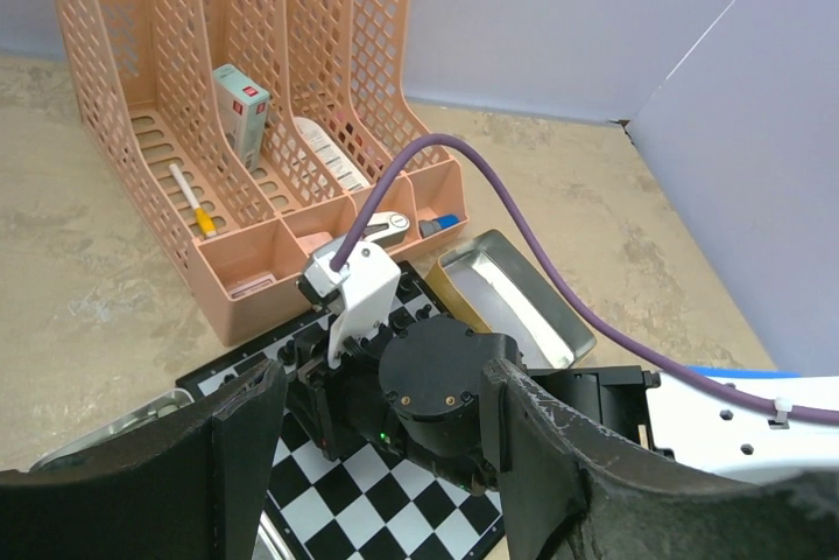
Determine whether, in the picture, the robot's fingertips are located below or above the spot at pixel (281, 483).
above
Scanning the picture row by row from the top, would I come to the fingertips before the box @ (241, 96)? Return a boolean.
false
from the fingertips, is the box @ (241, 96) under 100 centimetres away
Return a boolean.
true
